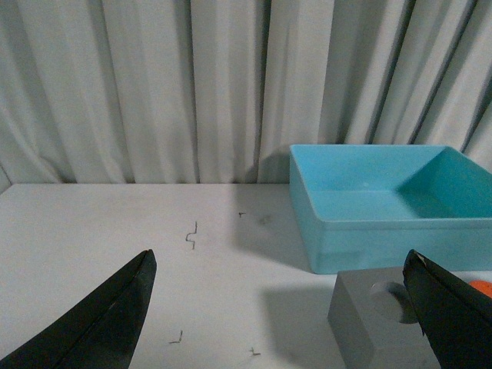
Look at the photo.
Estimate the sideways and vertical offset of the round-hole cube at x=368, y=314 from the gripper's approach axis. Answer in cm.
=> Move the gripper 10.5 centimetres to the right and 17.3 centimetres down.
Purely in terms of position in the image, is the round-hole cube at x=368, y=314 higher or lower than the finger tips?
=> The round-hole cube at x=368, y=314 is lower in the image.
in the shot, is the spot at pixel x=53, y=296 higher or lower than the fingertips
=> In the shot, the spot at pixel x=53, y=296 appears lower than the fingertips.
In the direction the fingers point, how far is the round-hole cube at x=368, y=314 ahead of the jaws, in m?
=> Close to 0.109 metres.
